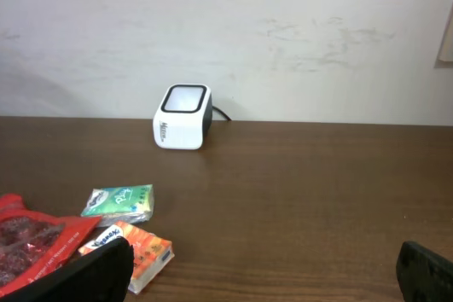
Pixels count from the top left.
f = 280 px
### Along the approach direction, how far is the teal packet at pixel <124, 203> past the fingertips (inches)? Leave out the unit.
8.0

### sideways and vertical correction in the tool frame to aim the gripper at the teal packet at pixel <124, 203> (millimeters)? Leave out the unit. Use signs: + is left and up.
169, -123

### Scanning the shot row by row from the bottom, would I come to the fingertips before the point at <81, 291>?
no

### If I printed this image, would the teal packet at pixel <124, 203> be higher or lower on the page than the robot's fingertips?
higher

